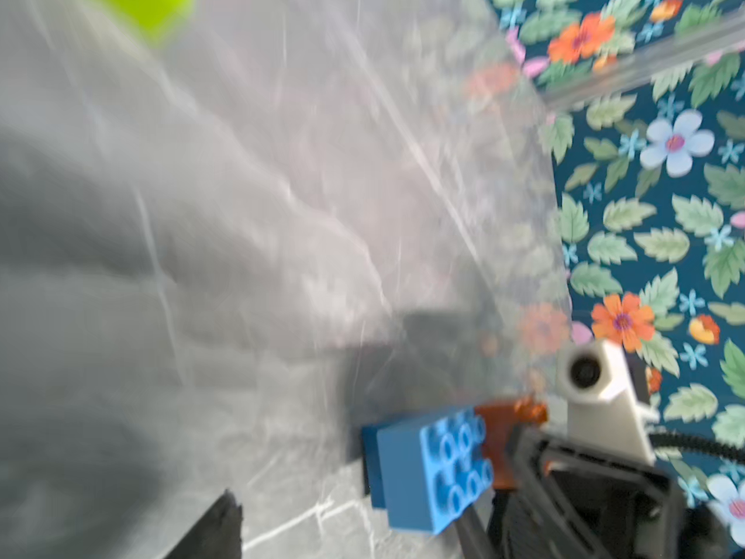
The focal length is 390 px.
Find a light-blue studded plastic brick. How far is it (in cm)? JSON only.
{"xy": [438, 473], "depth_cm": 14.6}
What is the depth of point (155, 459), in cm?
10.1
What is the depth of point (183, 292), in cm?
11.2
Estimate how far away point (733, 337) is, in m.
0.57
